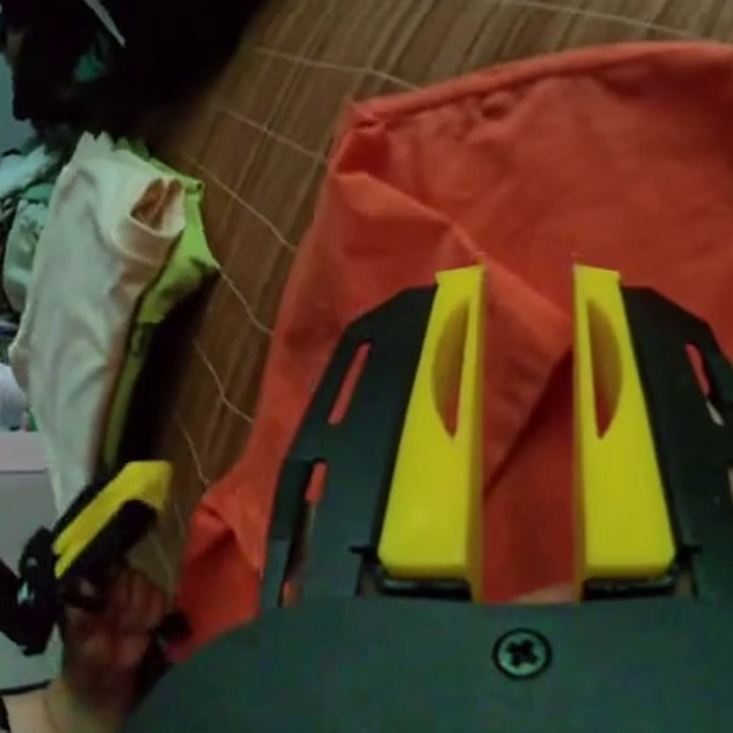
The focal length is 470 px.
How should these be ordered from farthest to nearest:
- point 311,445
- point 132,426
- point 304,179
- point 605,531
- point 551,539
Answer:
point 132,426, point 304,179, point 551,539, point 311,445, point 605,531

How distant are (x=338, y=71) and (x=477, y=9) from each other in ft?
0.339

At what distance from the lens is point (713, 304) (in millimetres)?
128

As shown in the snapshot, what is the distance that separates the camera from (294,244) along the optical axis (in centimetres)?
28.2

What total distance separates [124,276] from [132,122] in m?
0.278

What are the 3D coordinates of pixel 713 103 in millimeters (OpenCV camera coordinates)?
(119, -94, 117)

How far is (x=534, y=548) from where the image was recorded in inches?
6.91

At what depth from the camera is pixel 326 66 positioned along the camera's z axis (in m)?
0.281

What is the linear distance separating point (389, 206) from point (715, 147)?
0.471 feet

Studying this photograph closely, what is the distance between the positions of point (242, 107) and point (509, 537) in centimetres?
36.1

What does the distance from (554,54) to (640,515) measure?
20.0 cm

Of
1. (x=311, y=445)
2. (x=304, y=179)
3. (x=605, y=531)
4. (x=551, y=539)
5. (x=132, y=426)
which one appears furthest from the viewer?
(x=132, y=426)

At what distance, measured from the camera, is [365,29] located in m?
0.258

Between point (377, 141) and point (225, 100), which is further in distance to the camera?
point (225, 100)

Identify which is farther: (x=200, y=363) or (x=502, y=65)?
(x=200, y=363)

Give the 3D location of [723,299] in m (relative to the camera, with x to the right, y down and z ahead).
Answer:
(0.119, -0.020, 0.126)

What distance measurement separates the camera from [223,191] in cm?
35.4

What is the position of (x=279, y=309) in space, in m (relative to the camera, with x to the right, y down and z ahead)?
(-0.053, -0.033, 0.290)

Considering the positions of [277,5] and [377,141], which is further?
[277,5]

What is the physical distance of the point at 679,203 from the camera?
0.135m

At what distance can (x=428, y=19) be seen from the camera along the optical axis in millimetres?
223

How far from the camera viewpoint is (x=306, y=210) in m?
0.276

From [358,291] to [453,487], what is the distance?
0.535 ft
